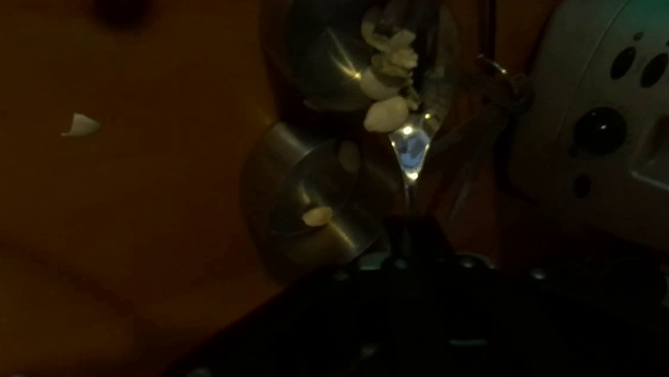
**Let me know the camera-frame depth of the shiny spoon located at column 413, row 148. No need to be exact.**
6 in

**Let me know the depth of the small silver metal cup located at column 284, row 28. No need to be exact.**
6 in

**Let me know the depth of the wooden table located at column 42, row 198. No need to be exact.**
6 in

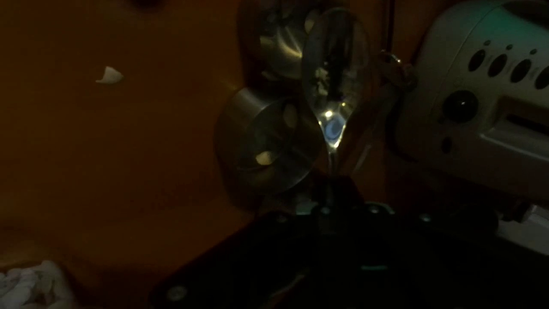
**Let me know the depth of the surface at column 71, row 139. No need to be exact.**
6 in

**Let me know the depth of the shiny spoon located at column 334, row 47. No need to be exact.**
6 in

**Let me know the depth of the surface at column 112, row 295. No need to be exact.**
9 in

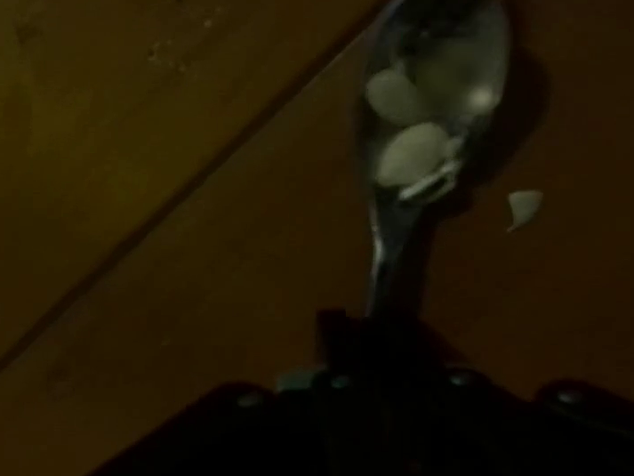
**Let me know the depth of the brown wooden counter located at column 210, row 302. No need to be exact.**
7 in

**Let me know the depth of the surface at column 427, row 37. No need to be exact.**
6 in

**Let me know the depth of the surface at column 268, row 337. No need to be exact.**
7 in

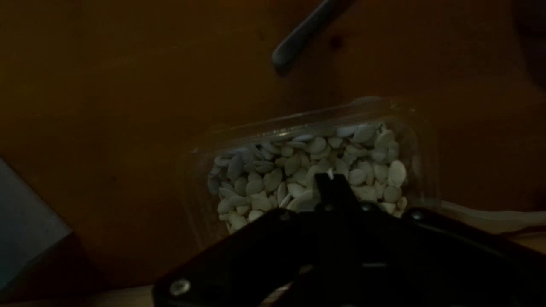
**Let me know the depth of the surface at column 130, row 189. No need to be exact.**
12 in

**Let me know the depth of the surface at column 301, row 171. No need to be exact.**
10 in

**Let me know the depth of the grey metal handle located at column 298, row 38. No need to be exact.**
10 in

